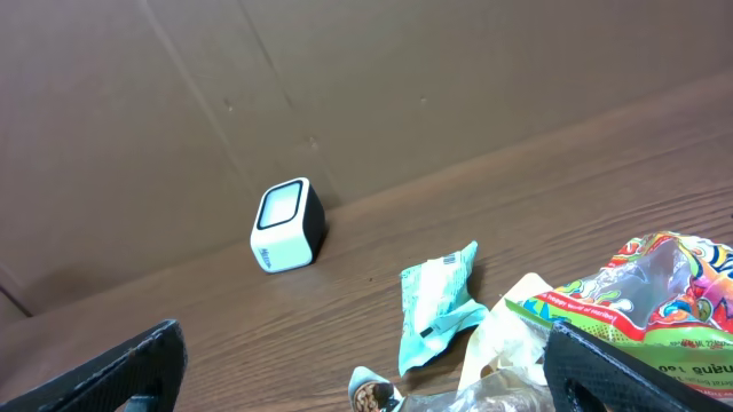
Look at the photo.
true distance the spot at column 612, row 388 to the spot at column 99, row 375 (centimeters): 9.5
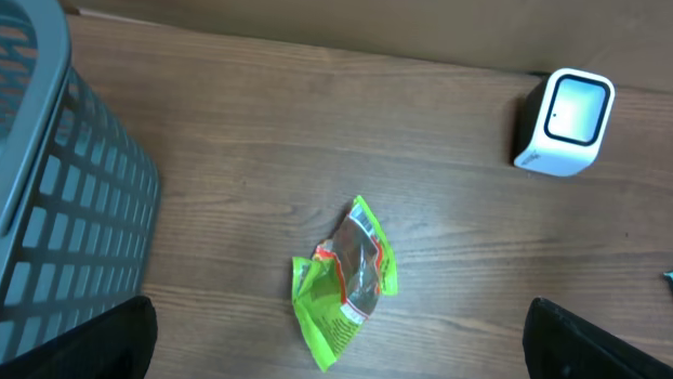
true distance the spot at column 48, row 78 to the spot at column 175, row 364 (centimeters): 34.9
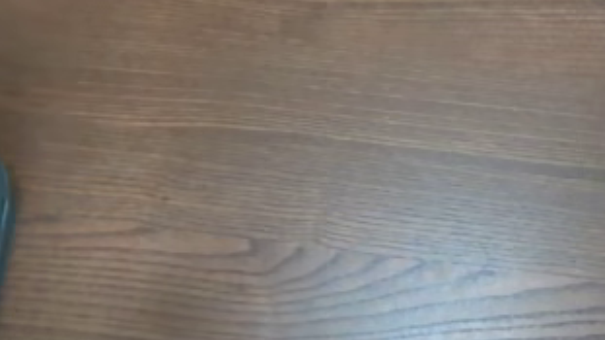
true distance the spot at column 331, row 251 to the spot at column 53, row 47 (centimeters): 28.3
